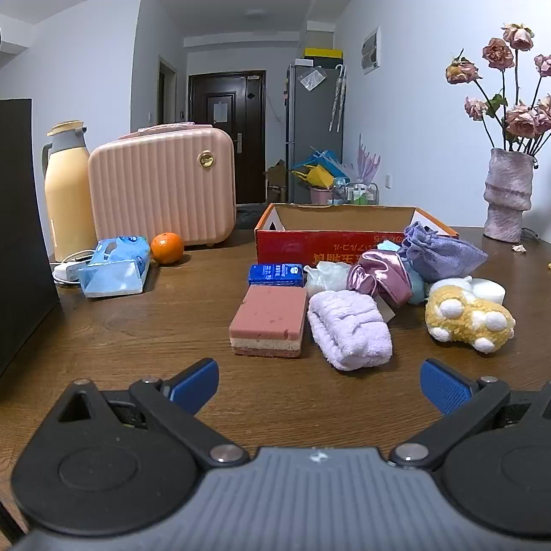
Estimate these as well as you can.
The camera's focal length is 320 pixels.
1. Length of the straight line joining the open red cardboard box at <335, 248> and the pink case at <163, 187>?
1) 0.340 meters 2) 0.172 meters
1
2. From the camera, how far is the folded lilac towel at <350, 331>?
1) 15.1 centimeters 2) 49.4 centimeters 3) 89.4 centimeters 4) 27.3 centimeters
4
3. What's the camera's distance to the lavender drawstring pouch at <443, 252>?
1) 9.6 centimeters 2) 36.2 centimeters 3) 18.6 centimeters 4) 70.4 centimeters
2
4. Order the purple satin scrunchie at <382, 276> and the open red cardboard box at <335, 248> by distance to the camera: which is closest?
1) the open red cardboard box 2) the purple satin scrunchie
2
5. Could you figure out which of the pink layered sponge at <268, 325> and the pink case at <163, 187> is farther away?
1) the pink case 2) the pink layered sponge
1
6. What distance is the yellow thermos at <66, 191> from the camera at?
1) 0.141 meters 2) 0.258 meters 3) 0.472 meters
3
